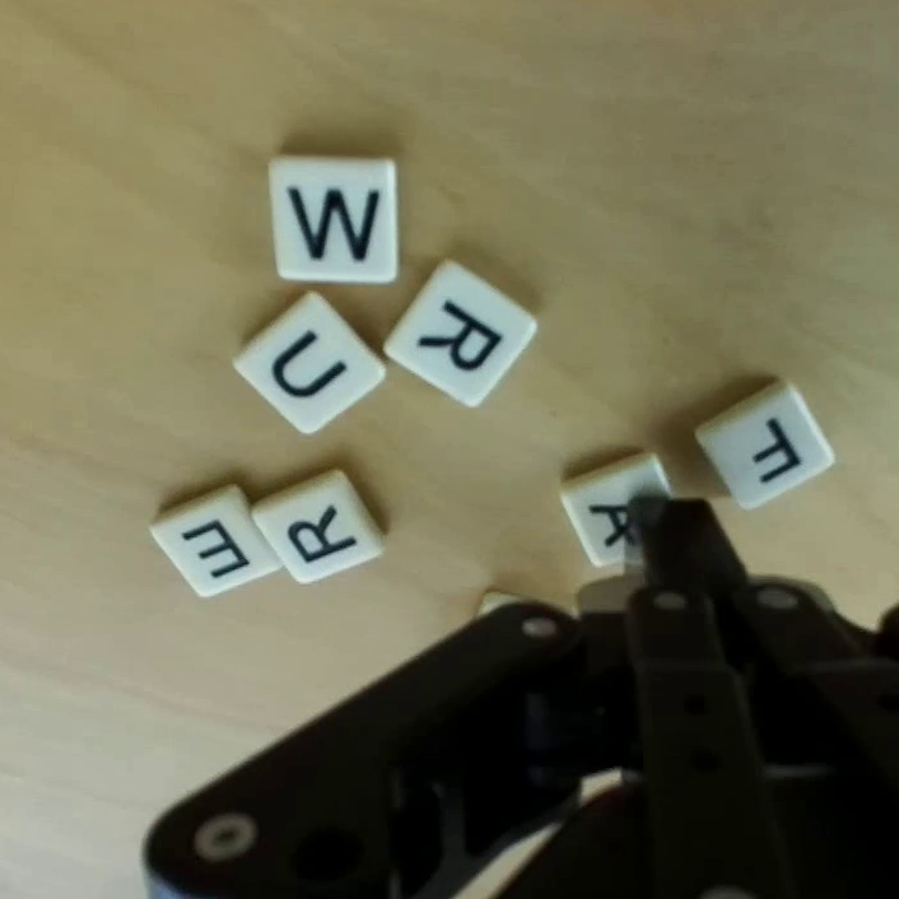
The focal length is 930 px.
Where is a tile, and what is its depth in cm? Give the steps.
Position in the image: (304, 362)
Edges: (272, 324), (348, 408)
Span in the image = sqrt((348 - 272)^2 + (408 - 324)^2) = 113 px
Actual span: about 1.8 cm
Distance from the camera = focal length * actual span / span in the image = 930 * 1.8 / 113 = 14.8 cm
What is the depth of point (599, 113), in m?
0.139
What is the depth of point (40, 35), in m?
0.132
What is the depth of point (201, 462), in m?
0.167
